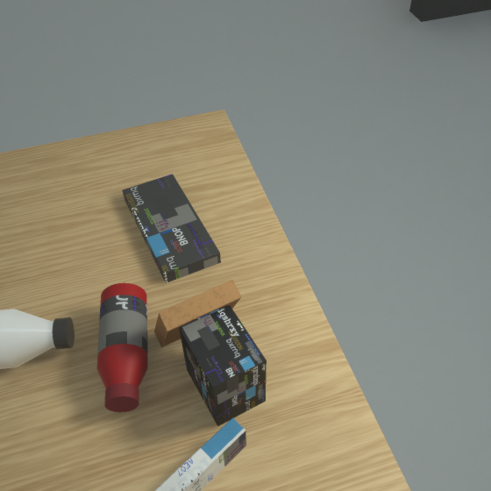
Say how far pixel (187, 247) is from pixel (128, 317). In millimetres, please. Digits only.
124
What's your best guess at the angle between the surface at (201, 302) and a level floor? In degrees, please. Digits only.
25
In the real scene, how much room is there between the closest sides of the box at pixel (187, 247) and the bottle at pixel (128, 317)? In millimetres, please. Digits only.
35
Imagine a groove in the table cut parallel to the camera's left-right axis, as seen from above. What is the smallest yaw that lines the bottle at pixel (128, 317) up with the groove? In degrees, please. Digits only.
83
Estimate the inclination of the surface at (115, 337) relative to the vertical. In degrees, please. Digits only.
82
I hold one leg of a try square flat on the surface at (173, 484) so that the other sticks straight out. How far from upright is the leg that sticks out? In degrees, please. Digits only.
0
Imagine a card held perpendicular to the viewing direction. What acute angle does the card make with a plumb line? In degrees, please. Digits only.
48
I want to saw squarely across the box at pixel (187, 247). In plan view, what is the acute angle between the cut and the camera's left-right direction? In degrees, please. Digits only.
25
